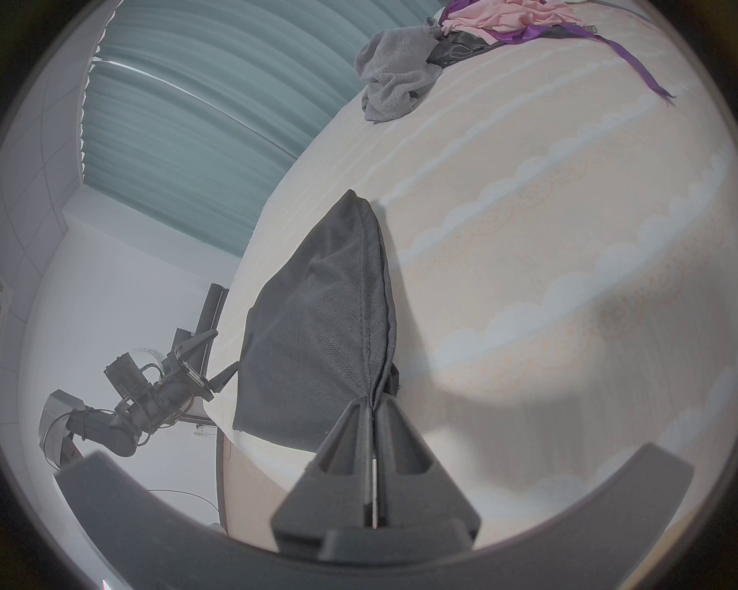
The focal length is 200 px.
How much further away from here is the surface at x=237, y=329 than the surface at x=193, y=376? Give it in centimetres.

The gap is 23.8 cm.

21 cm — is the surface at x=384, y=241 closer than that to the camera? (yes/no)

Yes.

How far is the surface at x=259, y=249 from where the picture was taken? Give it in centimetres.

62.0 cm.

